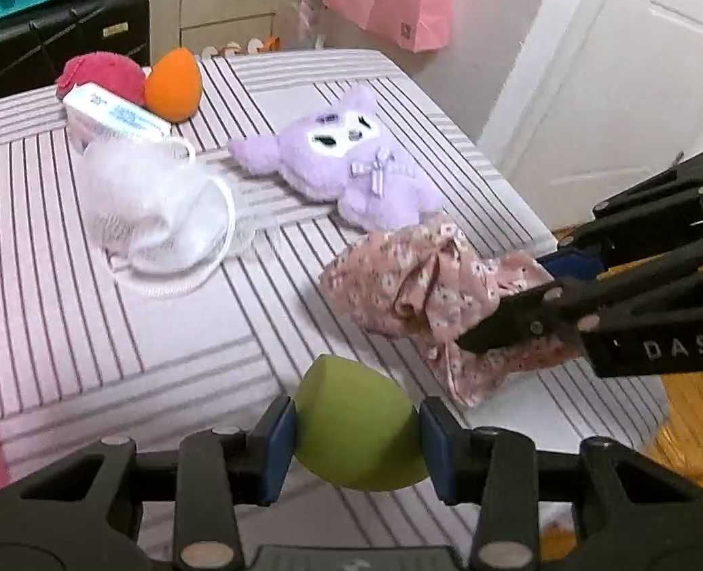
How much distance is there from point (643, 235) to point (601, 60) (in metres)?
0.812

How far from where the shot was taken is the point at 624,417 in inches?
9.63

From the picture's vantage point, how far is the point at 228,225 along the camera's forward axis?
8.89 inches

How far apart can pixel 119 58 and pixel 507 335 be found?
28.2 cm

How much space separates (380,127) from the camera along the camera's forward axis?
0.965 feet

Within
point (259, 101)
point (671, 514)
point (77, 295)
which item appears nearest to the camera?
point (671, 514)

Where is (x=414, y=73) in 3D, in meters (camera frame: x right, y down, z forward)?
(0.122, -0.411, 0.919)

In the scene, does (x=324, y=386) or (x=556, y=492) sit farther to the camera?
(x=324, y=386)

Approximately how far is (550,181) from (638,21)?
17.07 inches

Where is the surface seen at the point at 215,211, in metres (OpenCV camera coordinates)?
(-0.061, -0.034, 0.222)

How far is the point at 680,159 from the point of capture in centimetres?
131.9

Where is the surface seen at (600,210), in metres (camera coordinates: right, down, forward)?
(0.105, -0.032, 0.193)

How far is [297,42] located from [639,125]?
84.5 centimetres

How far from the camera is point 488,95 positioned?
80.0 cm

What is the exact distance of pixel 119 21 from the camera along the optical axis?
0.690 meters

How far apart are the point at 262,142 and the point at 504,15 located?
0.626 m

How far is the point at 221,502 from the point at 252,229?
18.8cm

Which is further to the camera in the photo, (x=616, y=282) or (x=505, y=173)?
(x=505, y=173)

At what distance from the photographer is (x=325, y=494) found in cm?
19.2

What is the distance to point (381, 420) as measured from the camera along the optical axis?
0.451ft

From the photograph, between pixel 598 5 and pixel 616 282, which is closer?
pixel 616 282

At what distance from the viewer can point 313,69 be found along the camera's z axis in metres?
0.382

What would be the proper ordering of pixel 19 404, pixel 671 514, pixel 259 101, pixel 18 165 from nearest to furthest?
pixel 671 514
pixel 19 404
pixel 18 165
pixel 259 101
